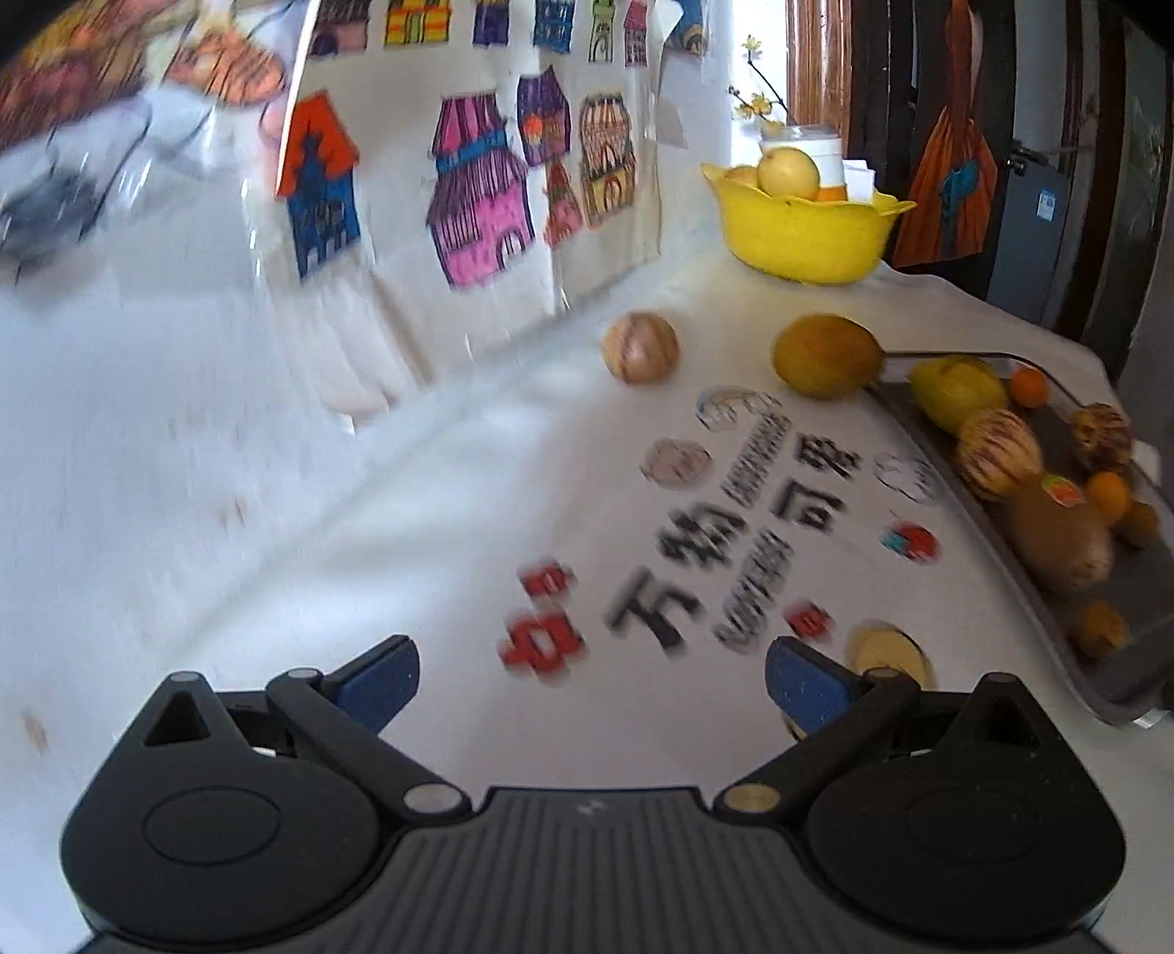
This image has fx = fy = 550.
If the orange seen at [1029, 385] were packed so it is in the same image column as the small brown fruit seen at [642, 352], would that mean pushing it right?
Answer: No.
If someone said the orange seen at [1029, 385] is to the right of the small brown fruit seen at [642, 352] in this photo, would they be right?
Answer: Yes.
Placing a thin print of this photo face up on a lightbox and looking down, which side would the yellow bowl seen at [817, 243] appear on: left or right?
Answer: Right.
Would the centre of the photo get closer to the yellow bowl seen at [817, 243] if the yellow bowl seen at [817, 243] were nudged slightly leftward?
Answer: Yes.
